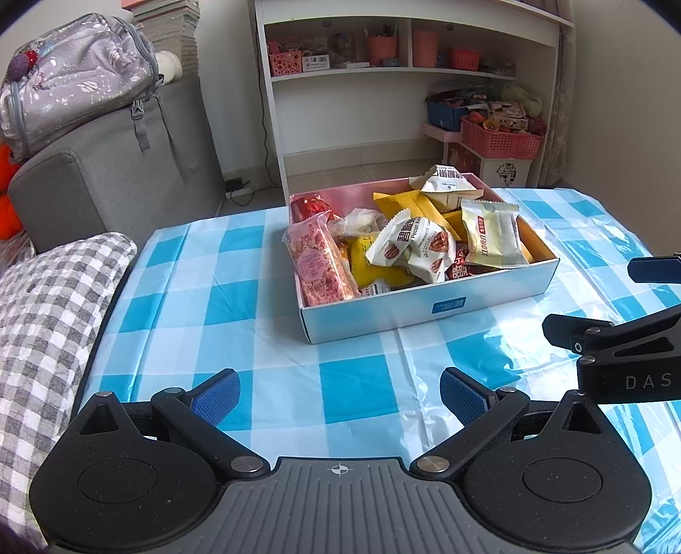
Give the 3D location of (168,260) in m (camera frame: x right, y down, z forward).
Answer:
(-0.224, -0.045, 0.367)

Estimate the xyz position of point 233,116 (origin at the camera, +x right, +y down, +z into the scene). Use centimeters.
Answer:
(-39.9, -66.2, 99.7)

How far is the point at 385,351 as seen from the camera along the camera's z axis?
0.262 metres

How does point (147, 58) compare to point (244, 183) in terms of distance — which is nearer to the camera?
point (147, 58)

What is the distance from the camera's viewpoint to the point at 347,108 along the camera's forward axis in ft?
3.657

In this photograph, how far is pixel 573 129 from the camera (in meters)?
0.816

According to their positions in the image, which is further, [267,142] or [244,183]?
[244,183]

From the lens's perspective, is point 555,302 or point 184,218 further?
point 184,218

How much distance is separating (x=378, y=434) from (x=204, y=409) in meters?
0.146

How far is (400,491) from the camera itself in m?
0.052

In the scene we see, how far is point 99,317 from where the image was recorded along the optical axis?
11.06 inches

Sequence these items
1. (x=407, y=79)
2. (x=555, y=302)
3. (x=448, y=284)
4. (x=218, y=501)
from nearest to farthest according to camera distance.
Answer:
(x=218, y=501), (x=448, y=284), (x=555, y=302), (x=407, y=79)

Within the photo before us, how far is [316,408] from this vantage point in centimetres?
22.8

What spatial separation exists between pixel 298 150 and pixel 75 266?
42.98 inches

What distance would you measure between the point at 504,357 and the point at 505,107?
103.9 centimetres

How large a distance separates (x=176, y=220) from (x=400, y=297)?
59.0 centimetres

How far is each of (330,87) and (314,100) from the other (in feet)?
0.272

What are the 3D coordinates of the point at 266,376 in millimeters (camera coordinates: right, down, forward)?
(-62, 66, 250)

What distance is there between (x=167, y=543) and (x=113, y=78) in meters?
0.643

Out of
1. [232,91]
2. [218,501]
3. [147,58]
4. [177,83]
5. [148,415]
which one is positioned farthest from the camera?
[232,91]

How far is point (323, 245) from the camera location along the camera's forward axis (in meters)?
0.264

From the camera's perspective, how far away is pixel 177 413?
7.8 cm

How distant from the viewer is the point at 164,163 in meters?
0.577
